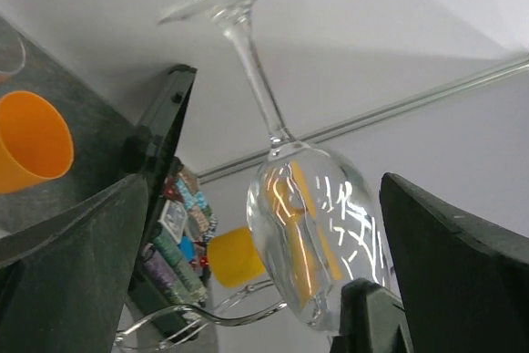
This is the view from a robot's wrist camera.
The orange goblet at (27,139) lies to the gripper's left.
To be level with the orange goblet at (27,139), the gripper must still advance 16.1 cm.
